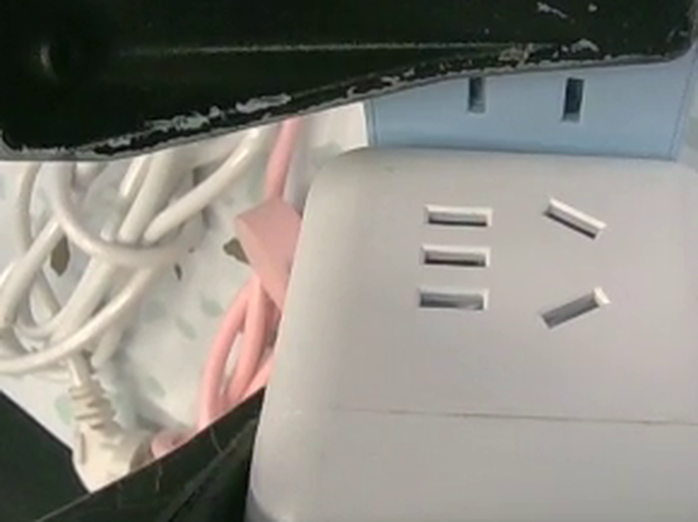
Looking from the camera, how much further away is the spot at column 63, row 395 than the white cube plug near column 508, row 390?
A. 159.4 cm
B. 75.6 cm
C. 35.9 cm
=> C
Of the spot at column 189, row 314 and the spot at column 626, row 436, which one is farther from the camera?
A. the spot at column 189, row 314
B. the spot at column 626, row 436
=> A
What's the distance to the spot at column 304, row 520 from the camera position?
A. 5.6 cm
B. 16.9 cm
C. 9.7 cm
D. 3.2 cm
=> C
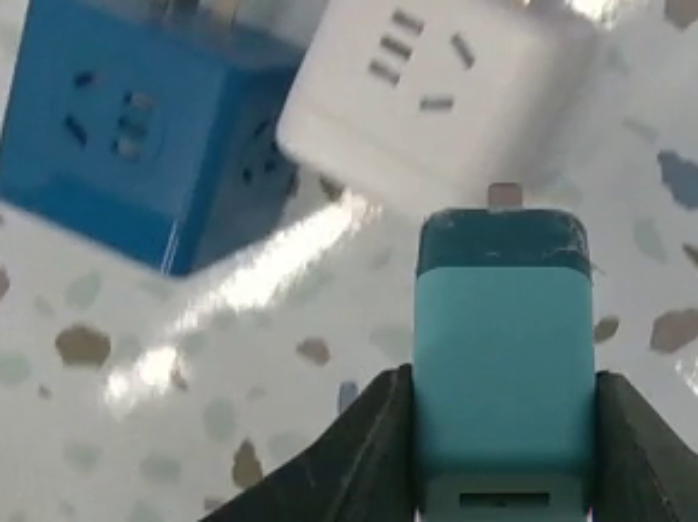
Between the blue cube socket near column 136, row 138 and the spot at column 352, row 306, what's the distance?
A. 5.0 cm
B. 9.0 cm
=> B
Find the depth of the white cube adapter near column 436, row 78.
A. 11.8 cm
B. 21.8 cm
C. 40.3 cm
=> B
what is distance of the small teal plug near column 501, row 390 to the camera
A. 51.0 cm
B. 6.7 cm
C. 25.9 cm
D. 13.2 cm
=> D
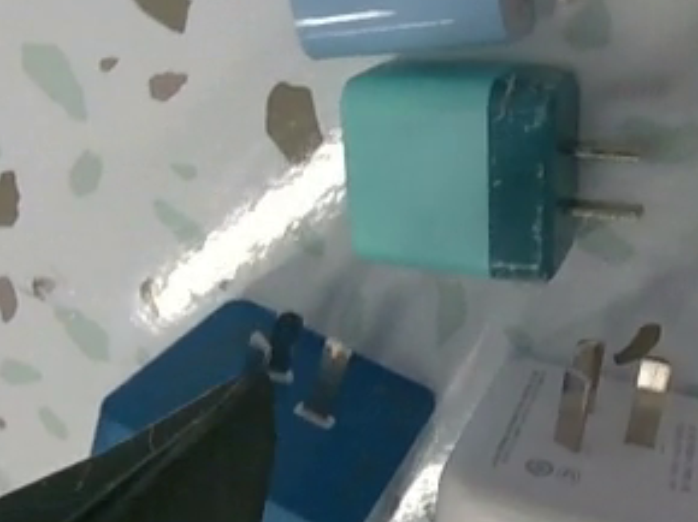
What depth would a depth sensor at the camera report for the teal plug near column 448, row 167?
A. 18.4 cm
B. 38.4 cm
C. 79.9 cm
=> A
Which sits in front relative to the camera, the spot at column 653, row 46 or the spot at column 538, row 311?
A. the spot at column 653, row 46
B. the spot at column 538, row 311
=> A
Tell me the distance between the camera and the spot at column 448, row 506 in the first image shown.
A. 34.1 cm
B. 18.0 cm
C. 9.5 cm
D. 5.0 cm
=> C
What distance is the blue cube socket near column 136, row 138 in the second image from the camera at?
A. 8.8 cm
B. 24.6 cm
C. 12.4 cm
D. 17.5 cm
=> B
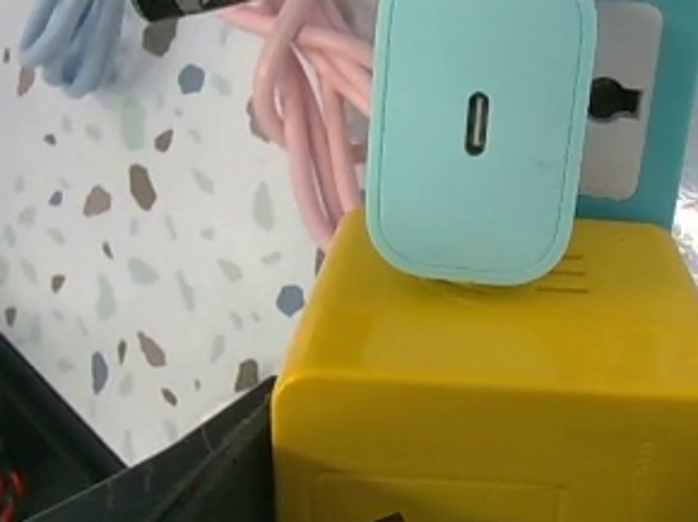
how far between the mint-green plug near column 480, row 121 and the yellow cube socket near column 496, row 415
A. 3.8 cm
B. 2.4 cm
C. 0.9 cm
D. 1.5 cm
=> A
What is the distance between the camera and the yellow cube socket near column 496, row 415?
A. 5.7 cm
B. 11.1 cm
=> B
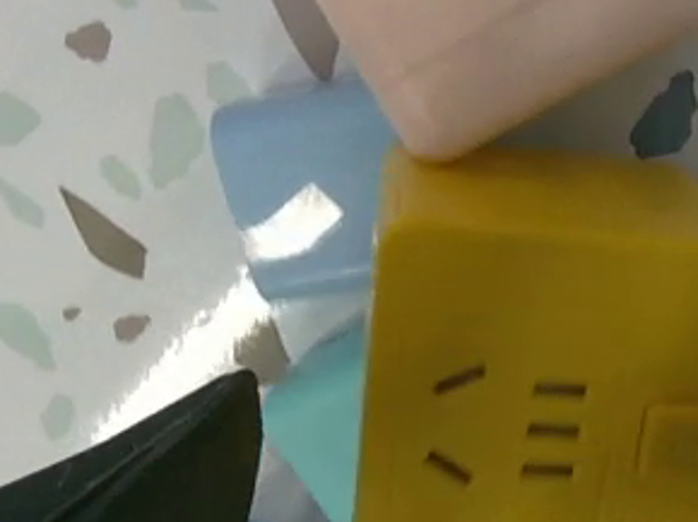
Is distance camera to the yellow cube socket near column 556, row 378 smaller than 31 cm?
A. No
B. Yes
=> B
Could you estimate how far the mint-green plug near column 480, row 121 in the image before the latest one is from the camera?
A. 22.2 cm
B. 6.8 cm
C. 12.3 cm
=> C
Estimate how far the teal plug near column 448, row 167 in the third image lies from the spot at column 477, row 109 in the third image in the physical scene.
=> 1.3 cm
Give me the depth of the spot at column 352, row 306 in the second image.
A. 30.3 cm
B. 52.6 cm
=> A
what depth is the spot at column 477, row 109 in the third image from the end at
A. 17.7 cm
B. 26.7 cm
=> A
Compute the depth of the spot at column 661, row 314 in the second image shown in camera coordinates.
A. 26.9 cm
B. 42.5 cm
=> A
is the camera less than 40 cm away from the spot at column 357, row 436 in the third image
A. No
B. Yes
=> B
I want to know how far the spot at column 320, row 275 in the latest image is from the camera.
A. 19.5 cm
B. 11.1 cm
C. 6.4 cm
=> A
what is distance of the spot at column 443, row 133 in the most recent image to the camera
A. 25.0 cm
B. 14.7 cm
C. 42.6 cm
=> B
